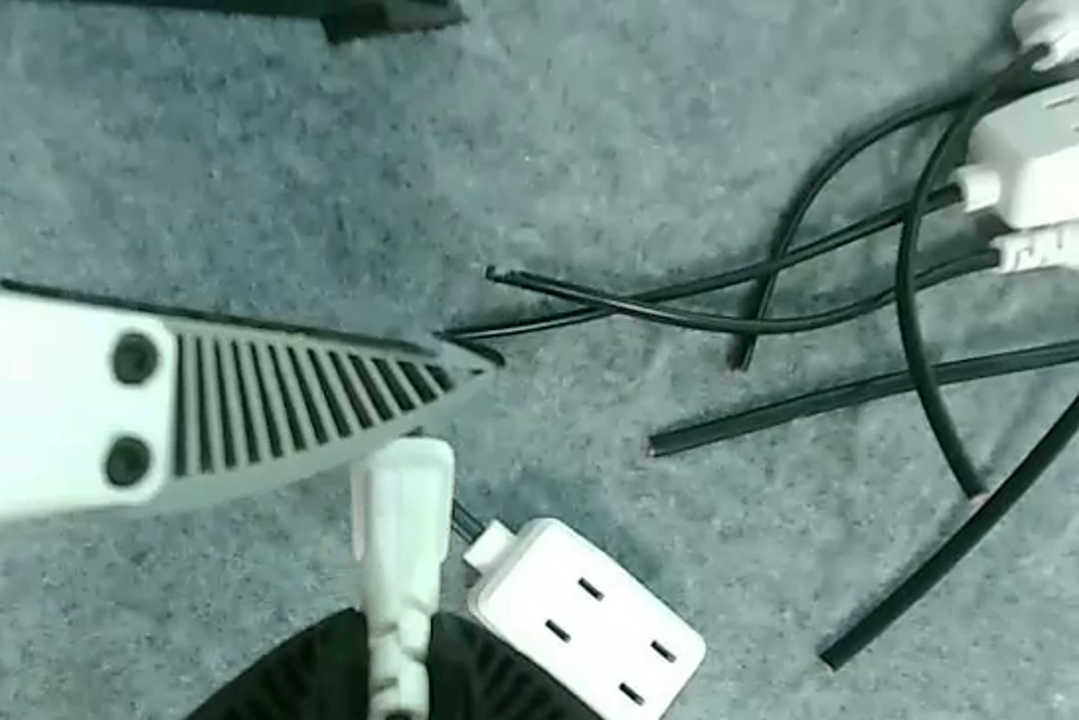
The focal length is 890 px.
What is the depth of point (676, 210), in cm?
21.8
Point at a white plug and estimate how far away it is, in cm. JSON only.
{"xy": [554, 596], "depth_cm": 19.2}
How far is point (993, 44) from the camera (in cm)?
22.8
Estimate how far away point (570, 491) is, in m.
0.213
